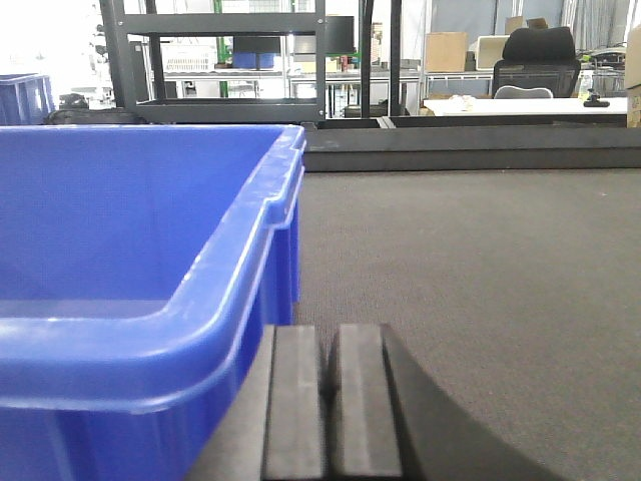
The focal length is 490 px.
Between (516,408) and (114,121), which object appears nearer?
(516,408)

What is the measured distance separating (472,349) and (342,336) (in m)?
0.339

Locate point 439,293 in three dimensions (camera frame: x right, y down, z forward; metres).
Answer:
(0.121, 0.073, 0.507)

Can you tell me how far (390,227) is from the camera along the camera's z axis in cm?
69.7

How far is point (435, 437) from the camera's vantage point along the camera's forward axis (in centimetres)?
7.3

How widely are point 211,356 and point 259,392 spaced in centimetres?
4.1

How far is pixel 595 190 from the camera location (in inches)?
33.04

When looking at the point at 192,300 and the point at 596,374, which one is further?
the point at 596,374

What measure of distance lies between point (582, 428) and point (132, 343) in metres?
0.312

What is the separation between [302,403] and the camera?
0.084 metres

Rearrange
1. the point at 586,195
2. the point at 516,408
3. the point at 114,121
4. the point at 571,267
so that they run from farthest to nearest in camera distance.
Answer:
the point at 114,121 > the point at 586,195 > the point at 571,267 > the point at 516,408

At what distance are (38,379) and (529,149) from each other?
1.016m

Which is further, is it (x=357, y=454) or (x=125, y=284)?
(x=125, y=284)

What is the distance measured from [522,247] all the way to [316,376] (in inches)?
22.93

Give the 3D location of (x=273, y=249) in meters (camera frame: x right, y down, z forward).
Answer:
(-0.023, 0.014, 0.249)

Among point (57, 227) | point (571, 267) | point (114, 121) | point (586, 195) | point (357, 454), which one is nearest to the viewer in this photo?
point (357, 454)

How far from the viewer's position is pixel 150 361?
0.117m

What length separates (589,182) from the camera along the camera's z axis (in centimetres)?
88.6

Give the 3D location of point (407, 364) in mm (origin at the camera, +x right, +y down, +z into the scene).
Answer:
(17, 27, 95)

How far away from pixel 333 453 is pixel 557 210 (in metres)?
0.762

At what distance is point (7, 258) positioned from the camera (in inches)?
18.24

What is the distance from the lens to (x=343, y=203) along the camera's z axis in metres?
0.811

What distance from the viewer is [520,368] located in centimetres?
38.4
